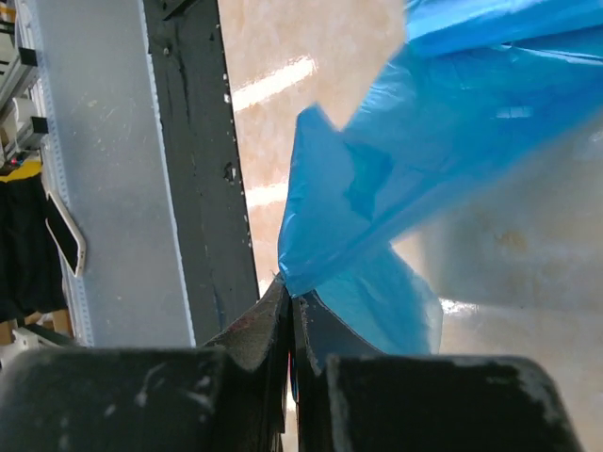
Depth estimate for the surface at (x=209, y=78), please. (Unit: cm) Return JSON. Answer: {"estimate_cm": 33.6}
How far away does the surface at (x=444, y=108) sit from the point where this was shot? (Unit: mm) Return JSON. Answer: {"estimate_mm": 181}
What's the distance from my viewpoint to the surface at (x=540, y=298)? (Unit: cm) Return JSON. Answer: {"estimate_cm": 18.5}
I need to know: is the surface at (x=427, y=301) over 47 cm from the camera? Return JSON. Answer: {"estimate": false}
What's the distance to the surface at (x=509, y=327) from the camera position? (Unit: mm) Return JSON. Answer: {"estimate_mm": 196}
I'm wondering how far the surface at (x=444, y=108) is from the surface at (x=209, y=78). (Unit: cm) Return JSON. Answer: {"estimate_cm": 23.2}
